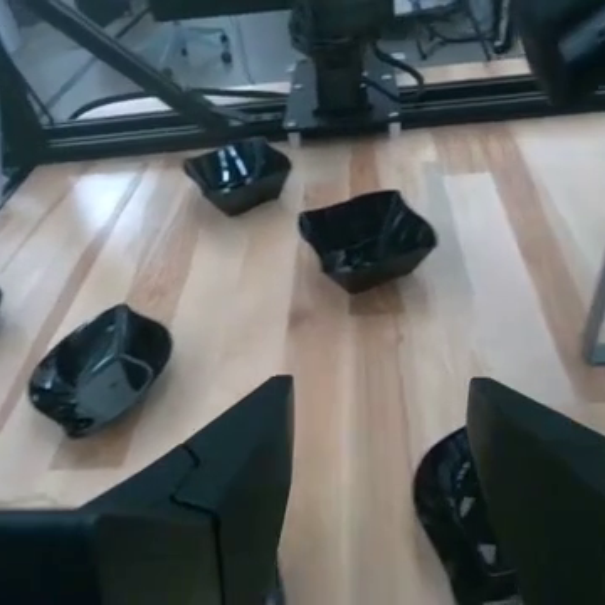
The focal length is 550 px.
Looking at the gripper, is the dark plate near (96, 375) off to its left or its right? Left.
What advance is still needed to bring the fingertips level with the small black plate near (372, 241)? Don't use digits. Three hundred thirty-two millimetres.
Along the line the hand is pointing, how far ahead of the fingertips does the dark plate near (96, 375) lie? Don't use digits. Two hundred two millimetres.
